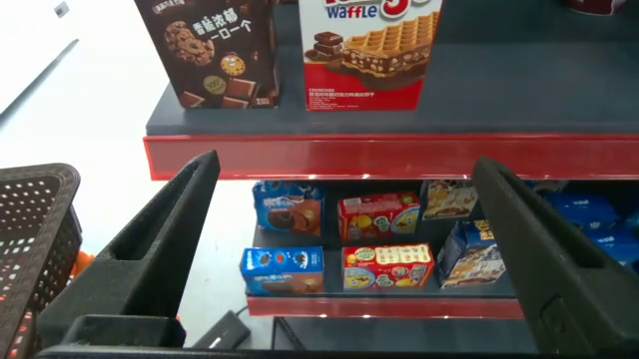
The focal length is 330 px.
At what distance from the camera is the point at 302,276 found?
0.532m

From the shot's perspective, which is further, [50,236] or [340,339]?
[340,339]

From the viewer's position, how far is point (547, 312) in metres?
0.083

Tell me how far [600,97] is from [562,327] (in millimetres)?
324

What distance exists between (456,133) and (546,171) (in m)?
0.086

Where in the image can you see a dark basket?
(36, 239)

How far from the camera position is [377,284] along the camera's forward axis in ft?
1.837

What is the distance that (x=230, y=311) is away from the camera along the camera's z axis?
3.106ft

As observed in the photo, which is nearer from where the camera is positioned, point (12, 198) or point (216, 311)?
point (12, 198)

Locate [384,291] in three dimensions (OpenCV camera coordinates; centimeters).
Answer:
(10.7, 18.2, 56.3)

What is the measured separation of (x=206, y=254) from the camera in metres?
1.111

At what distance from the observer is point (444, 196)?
22.62 inches

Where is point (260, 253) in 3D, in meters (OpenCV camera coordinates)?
(-0.104, 0.116, 0.554)

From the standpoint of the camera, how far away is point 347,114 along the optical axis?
276mm

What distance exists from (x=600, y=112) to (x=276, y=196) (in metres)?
0.443

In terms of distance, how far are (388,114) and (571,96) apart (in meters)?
0.178

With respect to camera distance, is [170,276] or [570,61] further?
[570,61]

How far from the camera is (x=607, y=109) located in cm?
29.3
